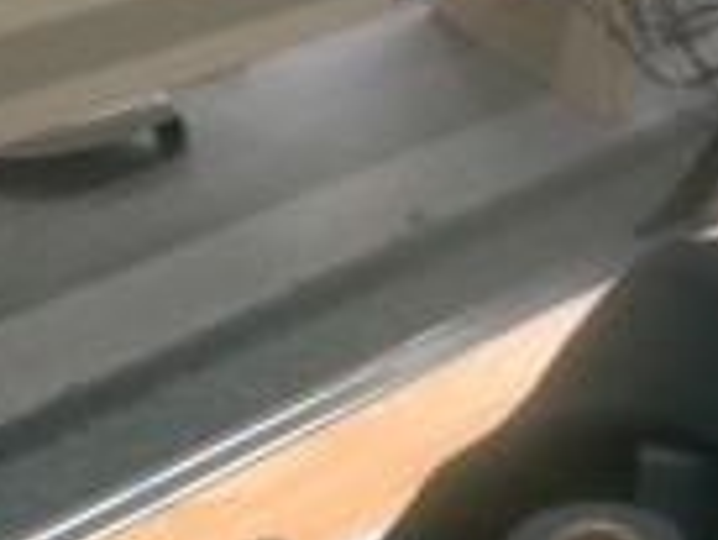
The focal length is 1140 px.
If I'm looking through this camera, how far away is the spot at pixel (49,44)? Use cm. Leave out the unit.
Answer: 152.1
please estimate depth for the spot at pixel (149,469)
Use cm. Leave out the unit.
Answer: 151.0
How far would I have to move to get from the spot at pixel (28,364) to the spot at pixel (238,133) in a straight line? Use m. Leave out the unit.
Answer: 0.600
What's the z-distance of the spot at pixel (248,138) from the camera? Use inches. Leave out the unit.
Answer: 82.9
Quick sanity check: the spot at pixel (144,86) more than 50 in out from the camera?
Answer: Yes
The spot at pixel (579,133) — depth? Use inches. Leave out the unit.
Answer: 77.6
